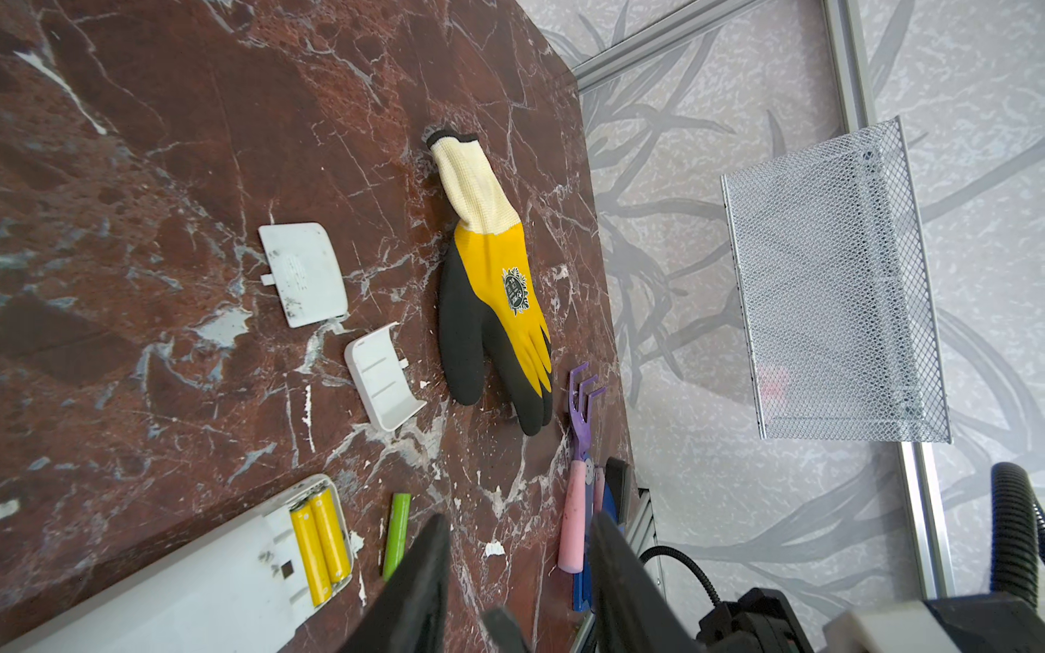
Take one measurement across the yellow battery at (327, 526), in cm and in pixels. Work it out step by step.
True size ≈ 4.2 cm
Edges: (319, 494), (341, 579)
Size in the image = √((341 - 319)² + (579 - 494)²) = 88 px
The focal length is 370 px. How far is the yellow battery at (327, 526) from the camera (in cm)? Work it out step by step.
Depth = focal length · true size / size in the image = 370 · 4.2 / 88 = 17.7 cm
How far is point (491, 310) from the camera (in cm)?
29.2
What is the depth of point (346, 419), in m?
0.207
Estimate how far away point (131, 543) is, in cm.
13.2
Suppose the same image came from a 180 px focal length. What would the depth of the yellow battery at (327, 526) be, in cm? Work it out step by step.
Depth = focal length · true size / size in the image = 180 · 4.2 / 88 = 8.6 cm
